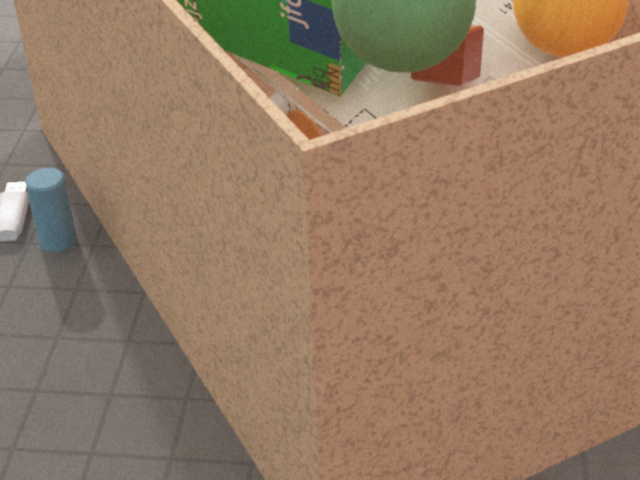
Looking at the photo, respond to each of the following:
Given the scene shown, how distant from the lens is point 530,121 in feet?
1.36

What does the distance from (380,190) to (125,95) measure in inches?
7.80

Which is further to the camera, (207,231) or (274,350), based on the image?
(207,231)

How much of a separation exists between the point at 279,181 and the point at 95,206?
0.33 metres

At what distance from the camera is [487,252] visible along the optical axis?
1.451ft

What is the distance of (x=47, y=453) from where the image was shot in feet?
1.86

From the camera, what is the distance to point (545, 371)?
50.5 centimetres

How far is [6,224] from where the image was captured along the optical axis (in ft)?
2.27

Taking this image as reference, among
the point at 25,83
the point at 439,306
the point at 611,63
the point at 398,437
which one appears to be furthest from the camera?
the point at 25,83

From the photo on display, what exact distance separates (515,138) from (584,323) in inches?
4.64

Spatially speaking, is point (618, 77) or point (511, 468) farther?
point (511, 468)

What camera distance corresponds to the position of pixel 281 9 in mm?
593

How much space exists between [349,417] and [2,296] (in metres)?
0.28

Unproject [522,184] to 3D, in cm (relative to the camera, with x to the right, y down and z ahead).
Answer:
(7.4, -2.0, 43.0)

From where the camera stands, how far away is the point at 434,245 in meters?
0.43

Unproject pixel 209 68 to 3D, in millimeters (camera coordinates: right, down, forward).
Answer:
(-40, -62, 429)

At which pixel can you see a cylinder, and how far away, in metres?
(51,209), 0.666 metres

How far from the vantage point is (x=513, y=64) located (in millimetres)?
639
